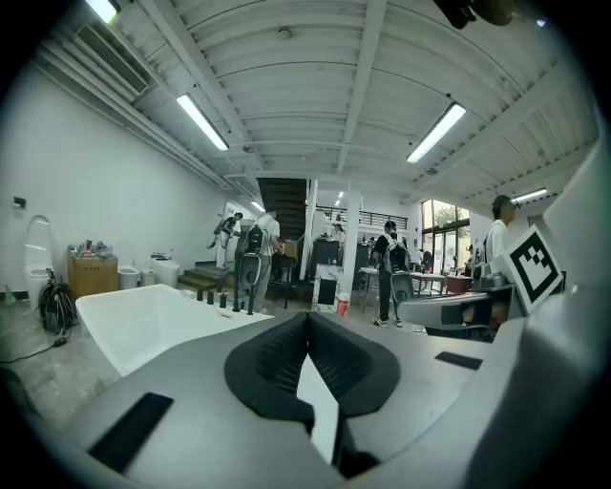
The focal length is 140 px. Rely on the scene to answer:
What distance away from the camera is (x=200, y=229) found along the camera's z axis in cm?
417.1

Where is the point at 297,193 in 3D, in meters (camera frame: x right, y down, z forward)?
(-0.309, -1.670, 4.862)

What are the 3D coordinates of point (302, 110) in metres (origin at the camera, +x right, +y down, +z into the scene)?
(-0.073, -2.301, 2.016)

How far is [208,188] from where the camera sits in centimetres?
423.2

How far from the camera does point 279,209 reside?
17.809ft

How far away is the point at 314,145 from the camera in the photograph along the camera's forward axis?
2.985 m

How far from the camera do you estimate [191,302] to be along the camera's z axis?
3.242ft

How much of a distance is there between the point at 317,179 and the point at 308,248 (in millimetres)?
2020

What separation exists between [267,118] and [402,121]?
8.170 ft

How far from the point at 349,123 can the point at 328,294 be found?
10.733 feet

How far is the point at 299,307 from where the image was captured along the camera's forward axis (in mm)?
3078

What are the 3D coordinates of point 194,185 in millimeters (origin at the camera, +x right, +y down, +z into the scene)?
(-3385, -1688, 3571)

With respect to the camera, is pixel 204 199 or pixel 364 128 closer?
pixel 364 128

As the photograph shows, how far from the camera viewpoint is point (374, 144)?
2.625 meters

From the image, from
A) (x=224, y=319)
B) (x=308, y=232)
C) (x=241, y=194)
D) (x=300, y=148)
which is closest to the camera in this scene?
(x=224, y=319)

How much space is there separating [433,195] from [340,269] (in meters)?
3.940

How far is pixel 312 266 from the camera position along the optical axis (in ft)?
12.780

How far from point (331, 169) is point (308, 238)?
80.13 inches

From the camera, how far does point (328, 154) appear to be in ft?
10.668

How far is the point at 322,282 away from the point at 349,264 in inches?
36.03

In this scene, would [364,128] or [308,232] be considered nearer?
[364,128]

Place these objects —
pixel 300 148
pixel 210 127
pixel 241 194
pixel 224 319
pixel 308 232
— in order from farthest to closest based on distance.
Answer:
pixel 241 194 > pixel 308 232 > pixel 300 148 > pixel 210 127 > pixel 224 319

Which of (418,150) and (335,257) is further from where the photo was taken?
(335,257)
